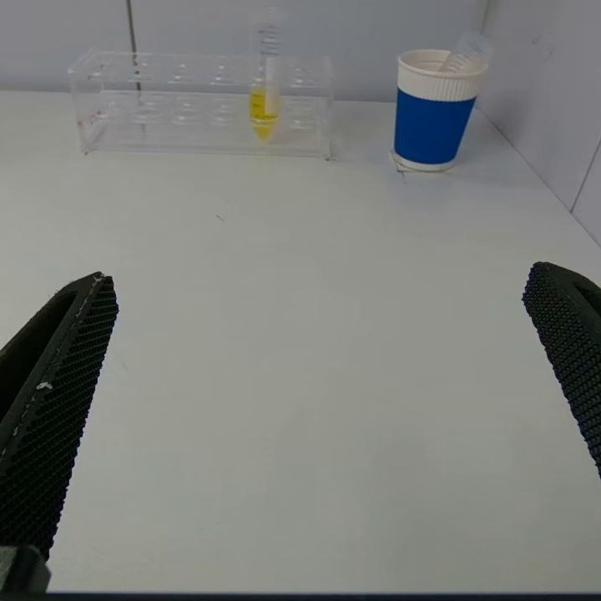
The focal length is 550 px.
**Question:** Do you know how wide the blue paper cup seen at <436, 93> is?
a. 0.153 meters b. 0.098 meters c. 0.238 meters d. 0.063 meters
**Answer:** d. 0.063 meters

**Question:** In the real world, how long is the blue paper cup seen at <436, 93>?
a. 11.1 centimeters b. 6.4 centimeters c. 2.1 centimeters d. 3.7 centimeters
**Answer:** a. 11.1 centimeters

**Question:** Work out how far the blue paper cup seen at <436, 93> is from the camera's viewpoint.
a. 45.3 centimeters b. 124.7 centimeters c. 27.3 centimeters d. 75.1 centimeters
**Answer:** a. 45.3 centimeters

